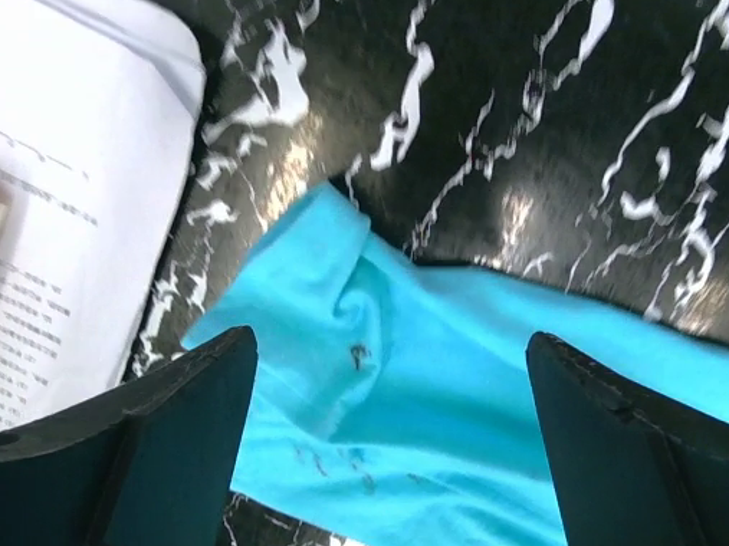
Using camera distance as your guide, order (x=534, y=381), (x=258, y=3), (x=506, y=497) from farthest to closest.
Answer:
(x=506, y=497) > (x=258, y=3) > (x=534, y=381)

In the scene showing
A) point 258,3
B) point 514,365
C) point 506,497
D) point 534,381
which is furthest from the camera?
point 506,497

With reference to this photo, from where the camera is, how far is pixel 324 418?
239mm

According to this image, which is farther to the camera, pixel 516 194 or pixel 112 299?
pixel 112 299

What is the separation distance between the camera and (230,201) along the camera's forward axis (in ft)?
0.83

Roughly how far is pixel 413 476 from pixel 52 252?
0.665 ft

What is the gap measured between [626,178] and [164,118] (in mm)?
193

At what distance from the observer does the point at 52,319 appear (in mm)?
276

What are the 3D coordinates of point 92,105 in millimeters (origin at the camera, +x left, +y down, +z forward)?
(113, -70, 240)

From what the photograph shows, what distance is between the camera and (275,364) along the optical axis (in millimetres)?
256

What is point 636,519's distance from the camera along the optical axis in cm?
8.4

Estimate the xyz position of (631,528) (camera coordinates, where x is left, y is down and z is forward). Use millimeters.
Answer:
(-42, 41, 86)

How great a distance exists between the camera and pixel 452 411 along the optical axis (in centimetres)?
25.7

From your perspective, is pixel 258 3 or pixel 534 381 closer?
pixel 534 381

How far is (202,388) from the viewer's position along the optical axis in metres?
0.11

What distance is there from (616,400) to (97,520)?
3.25 inches

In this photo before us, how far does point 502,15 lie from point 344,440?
0.18 meters

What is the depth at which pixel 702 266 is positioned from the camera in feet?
0.78

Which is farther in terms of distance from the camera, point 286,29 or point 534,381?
point 286,29

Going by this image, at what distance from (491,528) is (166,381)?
230mm

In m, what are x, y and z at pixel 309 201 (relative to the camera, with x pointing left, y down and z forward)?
(0.022, -0.029, 0.232)

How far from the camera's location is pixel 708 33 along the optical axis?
213 millimetres

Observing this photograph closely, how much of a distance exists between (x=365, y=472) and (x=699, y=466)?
23.0 cm
